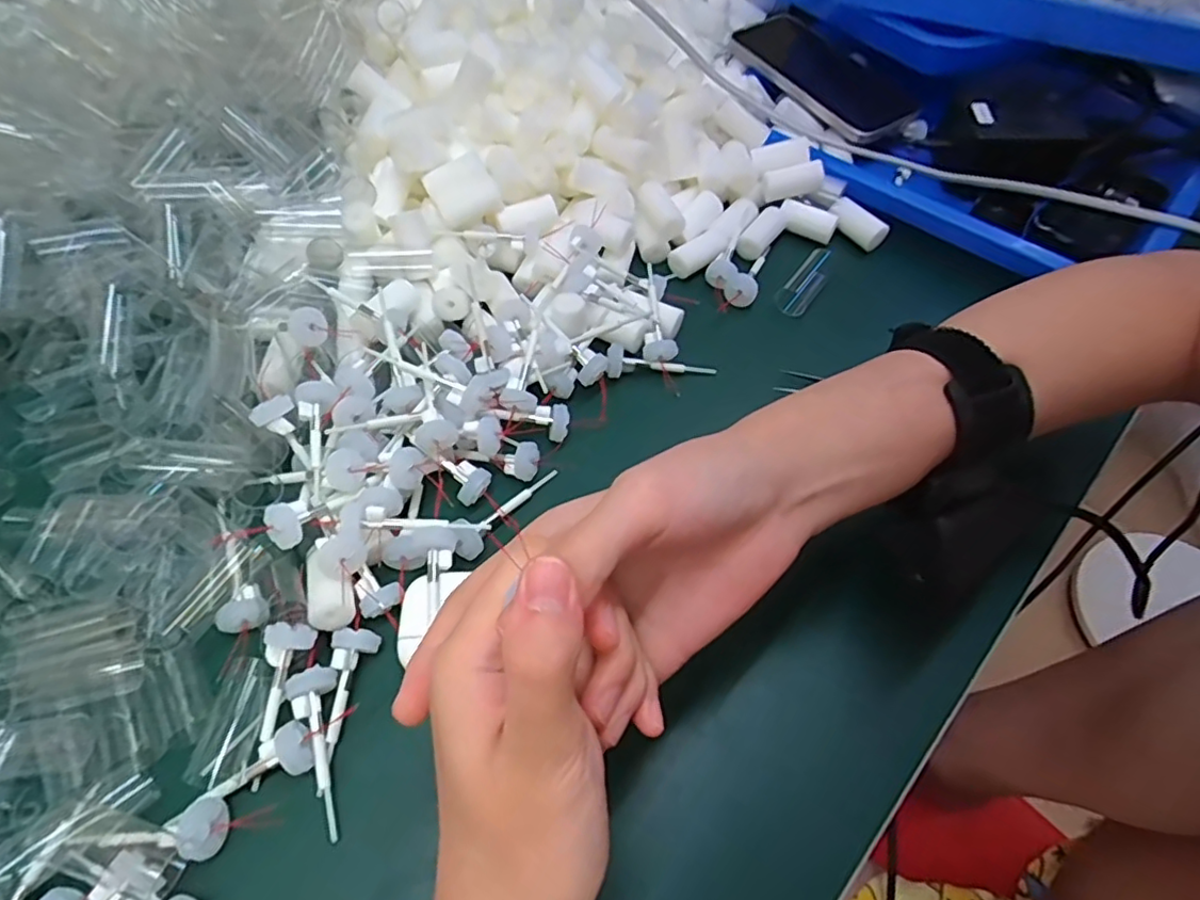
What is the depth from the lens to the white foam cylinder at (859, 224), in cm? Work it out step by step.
Edge pixels: (830, 205), (883, 241)
True size parallel to the image plane ≈ 4.5 cm
Size in pixels = √((883 − 830)² + (241 − 205)²) = 64 px
Focal length ≈ 630 px
Depth = focal length × true size / size in pixels = 630 × 4.5 / 64 = 44.3 cm
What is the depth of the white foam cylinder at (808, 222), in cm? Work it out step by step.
Edge pixels: (780, 209), (835, 230)
True size parallel to the image plane ≈ 4.2 cm
Size in pixels = √((835 − 780)² + (230 − 209)²) = 59 px
Depth = focal length × true size / size in pixels = 630 × 4.2 / 59 = 44.8 cm
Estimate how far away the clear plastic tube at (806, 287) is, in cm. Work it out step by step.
Edge pixels: (831, 251), (780, 312)
True size parallel to the image plane ≈ 5.3 cm
Size in pixels = √((831 − 780)² + (312 − 251)²) = 80 px
Depth = focal length × true size / size in pixels = 630 × 5.3 / 80 = 41.7 cm
